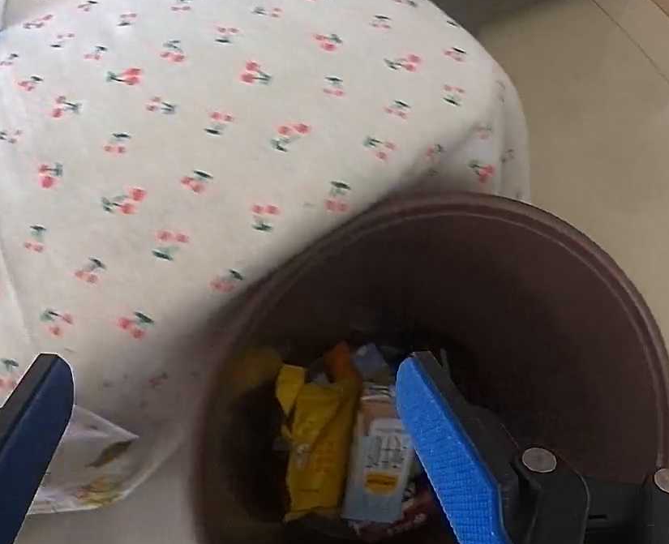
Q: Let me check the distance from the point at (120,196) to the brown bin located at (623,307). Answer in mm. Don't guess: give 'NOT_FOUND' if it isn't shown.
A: ~263 millimeters
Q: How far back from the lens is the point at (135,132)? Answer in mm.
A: ~210 millimeters
